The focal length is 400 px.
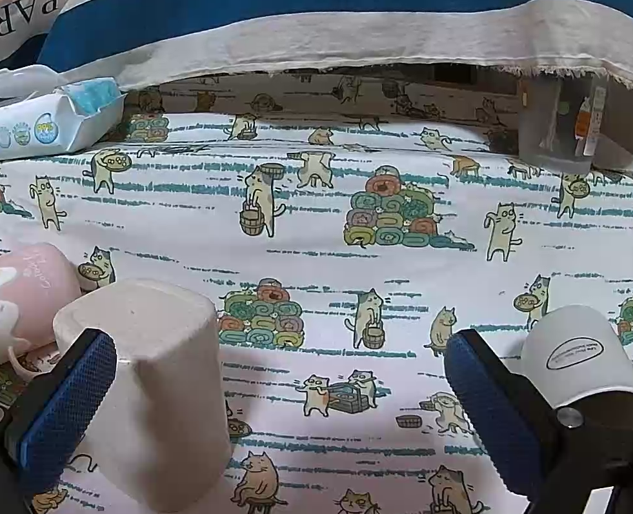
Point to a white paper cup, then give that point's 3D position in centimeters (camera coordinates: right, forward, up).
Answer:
(582, 356), at (15.0, 18.2, -5.9)

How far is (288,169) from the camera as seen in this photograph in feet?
0.931

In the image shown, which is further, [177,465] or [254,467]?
[254,467]

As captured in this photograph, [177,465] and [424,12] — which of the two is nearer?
[177,465]

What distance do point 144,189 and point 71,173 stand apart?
72 millimetres

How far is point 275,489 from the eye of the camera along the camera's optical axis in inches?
7.45

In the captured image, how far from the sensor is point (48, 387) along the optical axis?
0.245 feet

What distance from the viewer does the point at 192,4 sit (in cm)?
29.0

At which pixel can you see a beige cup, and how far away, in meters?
(153, 388), 0.139 meters

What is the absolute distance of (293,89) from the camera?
0.407m

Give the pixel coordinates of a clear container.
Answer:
[559, 130]

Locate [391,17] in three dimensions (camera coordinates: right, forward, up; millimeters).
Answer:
(66, 275, 192)

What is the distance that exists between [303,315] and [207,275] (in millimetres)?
87

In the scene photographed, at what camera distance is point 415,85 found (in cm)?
41.1

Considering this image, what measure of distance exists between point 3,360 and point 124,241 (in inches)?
5.75

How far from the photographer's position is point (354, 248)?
308 millimetres

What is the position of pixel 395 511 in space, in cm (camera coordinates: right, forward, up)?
(4.4, 17.5, -13.5)

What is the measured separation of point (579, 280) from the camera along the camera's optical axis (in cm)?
31.8

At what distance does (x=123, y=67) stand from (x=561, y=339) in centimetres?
44.3

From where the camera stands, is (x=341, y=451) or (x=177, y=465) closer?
(x=177, y=465)
